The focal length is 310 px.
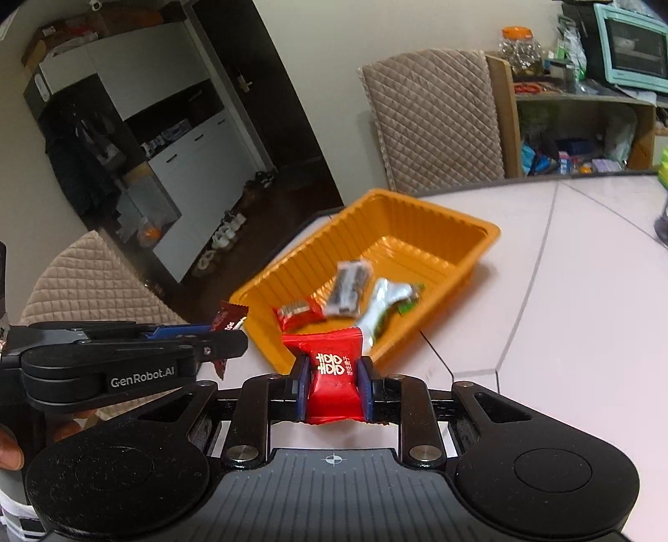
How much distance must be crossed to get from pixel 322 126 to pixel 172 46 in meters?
1.998

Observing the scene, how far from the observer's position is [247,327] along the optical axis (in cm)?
33.9

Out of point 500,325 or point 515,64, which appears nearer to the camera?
point 500,325

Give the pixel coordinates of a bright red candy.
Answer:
(332, 381)

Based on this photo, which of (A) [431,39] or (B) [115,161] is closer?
(A) [431,39]

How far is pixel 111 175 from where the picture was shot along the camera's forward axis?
1653mm

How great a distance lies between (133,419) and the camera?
0.201ft

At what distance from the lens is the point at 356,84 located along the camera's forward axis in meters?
1.056

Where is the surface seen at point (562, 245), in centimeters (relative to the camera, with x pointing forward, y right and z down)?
(33.5, 30.8, -5.8)

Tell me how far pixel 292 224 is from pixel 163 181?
3.310 ft

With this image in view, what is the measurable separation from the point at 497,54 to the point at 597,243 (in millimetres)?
899

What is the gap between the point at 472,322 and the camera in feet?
1.045

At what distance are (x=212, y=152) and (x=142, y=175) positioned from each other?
725mm

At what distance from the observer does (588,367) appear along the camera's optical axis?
225 mm

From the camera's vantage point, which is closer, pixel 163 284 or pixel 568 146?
pixel 568 146

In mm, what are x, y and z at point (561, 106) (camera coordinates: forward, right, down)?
(863, 941, -755)

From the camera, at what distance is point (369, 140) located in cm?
124.8

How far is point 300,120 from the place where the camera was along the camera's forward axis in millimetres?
2611
